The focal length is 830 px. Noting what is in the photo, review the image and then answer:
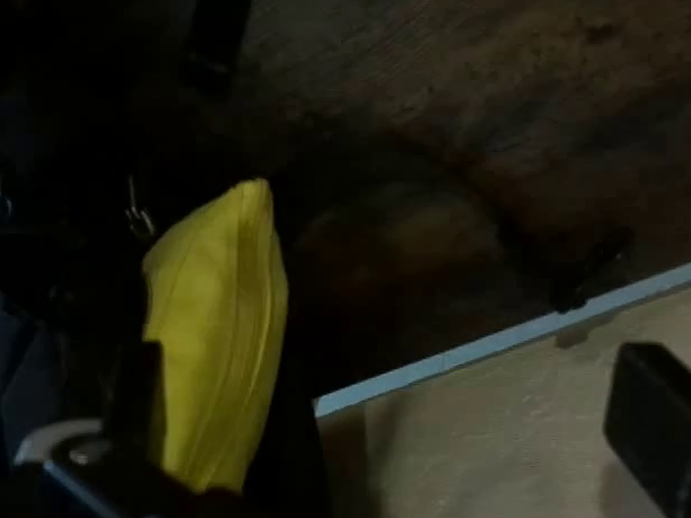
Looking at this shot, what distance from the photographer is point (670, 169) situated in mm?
326

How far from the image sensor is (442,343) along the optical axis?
14.79 inches

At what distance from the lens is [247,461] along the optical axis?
0.278 m

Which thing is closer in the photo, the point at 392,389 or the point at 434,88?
the point at 434,88

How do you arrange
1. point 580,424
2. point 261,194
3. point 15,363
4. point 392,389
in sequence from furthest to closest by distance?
point 392,389
point 580,424
point 261,194
point 15,363

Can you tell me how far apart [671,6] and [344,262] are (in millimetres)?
153

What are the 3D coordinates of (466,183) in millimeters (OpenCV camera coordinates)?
(47, -30, 339)

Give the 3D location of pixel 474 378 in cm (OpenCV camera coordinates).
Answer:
(5.7, 5.4, 38.0)

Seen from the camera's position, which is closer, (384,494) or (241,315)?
(241,315)

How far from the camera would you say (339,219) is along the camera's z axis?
35.6 centimetres

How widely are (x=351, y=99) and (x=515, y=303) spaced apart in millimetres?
110

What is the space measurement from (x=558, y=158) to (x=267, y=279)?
124mm

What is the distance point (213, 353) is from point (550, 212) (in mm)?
152

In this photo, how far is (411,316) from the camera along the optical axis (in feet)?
1.219

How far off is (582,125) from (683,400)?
202 millimetres

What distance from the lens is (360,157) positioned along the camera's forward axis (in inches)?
13.46

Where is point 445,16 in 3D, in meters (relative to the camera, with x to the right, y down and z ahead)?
(0.035, -0.087, 0.313)

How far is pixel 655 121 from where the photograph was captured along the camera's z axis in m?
0.319

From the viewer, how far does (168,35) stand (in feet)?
1.093

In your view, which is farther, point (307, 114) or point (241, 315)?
point (307, 114)

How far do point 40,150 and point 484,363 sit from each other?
21.5 centimetres

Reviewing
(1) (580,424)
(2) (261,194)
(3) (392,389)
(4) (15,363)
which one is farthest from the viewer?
(3) (392,389)

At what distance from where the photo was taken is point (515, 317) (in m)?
0.363
